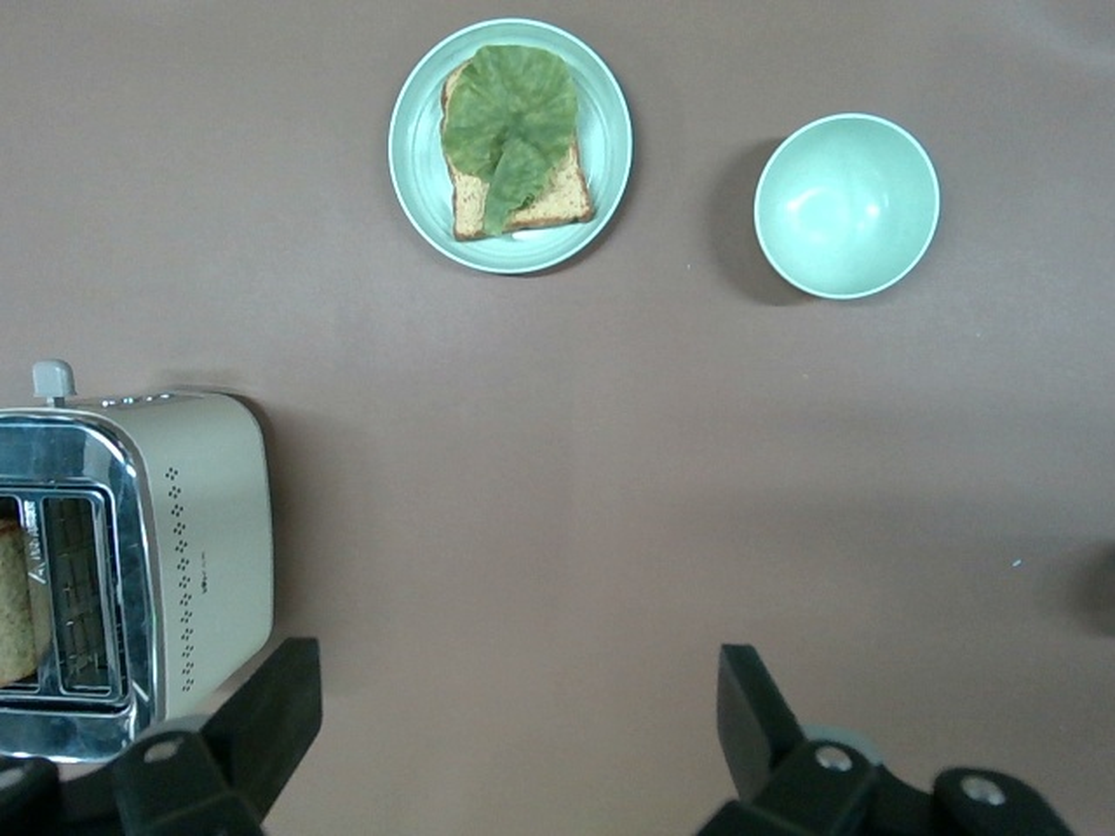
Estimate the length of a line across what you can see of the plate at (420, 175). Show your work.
Actual span ≈ 19.8 cm
Edge pixels: (389, 146), (631, 146)
Span in pixels = 631 - 389 = 242 px
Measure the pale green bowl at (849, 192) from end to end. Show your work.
Actual span ≈ 13.7 cm
Edge pixels: (846, 114), (846, 298)
Span in pixels = 298 - 114 = 184 px
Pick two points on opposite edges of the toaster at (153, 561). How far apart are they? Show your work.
Actual span ≈ 18.4 cm
Edge pixels: (23, 561), (272, 561)
Span in pixels = 272 - 23 = 249 px
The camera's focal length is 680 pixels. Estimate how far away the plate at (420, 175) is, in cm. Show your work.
Distance = focal length · actual span / span in pixels = 680 · 19.8 / 242 = 55.6 cm
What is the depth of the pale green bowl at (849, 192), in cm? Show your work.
Distance = focal length · actual span / span in pixels = 680 · 13.7 / 184 = 50.6 cm
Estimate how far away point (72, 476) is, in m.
0.435
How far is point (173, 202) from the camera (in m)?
0.595
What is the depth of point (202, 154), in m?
0.587
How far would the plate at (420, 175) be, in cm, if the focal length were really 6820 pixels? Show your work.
Distance = focal length · actual span / span in pixels = 6820 · 19.8 / 242 = 558.0 cm
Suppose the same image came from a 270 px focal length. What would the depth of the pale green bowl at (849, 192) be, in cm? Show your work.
Distance = focal length · actual span / span in pixels = 270 · 13.7 / 184 = 20.1 cm
